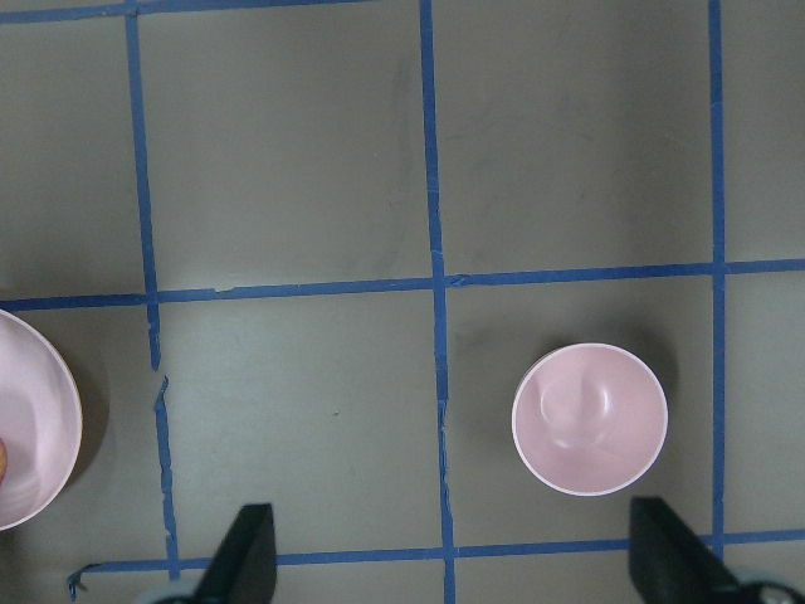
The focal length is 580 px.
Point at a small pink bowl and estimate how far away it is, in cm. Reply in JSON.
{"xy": [591, 409], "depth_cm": 50.0}
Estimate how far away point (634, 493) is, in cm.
51.4
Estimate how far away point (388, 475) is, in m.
0.51
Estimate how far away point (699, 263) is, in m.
0.49
